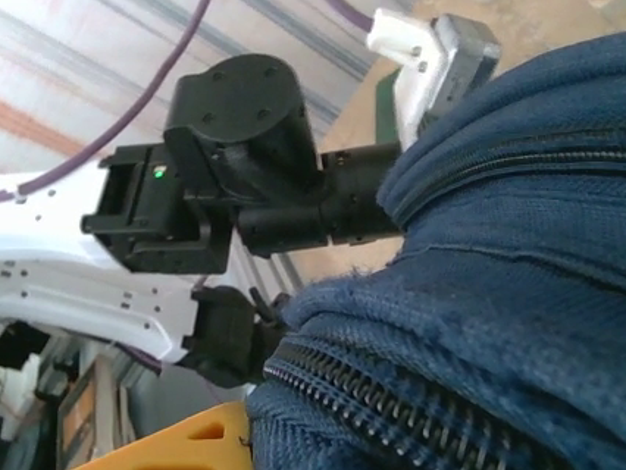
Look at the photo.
Is pixel (231,53) less than 41 centimeters out from the lens? Yes or no?
No.

Say which is nearer to the lens: pixel (234,275) or pixel (401,451). Tell me briefly.
pixel (401,451)

Range to pixel (9,65)? Tell me briefly.
Estimated at 67.8 centimeters.

Along the viewing direction, how far away is pixel (159,270)? Tell me briefly.
The depth is 35.2 centimeters.

What's farther from the viewpoint: pixel (162,357) or pixel (309,467)? Tell me briefly.
I think pixel (162,357).

